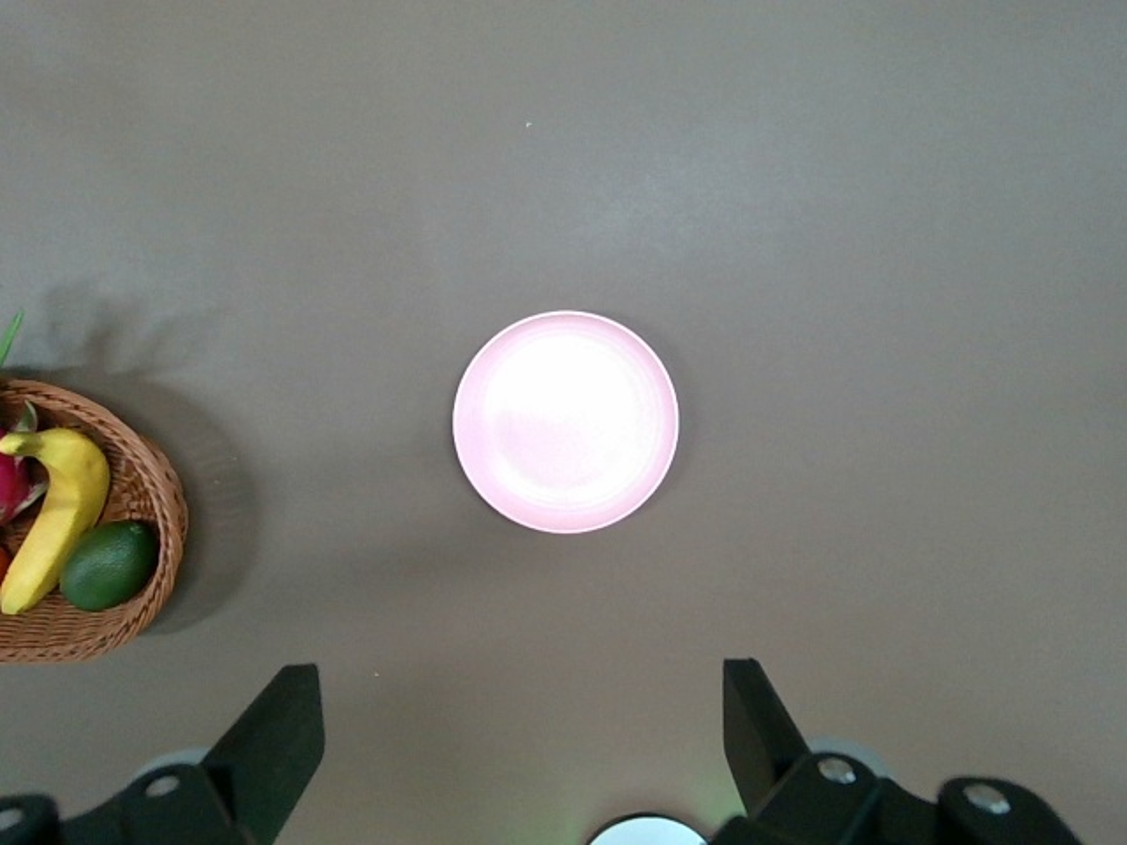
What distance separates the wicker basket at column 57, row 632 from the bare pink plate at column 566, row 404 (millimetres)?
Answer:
494
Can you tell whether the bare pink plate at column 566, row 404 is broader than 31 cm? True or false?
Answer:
False.
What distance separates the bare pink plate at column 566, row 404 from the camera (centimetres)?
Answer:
61.1
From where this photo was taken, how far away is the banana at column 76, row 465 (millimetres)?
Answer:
548
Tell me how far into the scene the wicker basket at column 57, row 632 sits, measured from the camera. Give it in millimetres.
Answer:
596
